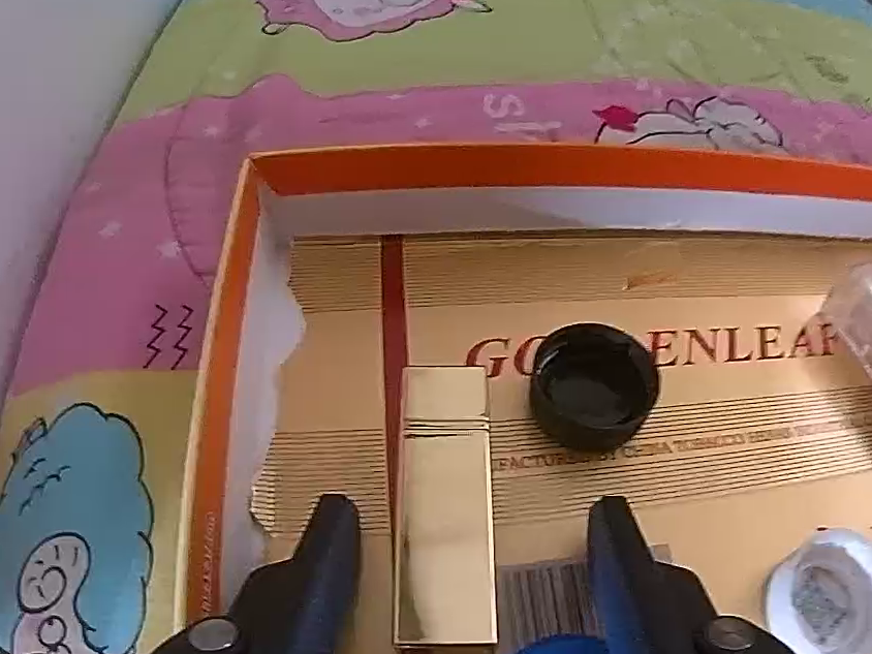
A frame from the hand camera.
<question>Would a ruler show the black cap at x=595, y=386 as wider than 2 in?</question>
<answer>No</answer>
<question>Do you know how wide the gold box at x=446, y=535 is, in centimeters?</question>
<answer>1.8 cm</answer>
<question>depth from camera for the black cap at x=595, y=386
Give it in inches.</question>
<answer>5.8 in</answer>
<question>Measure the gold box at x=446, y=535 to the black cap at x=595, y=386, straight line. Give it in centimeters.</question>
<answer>5.3 cm</answer>
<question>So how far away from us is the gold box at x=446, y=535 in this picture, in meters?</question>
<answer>0.114 m</answer>
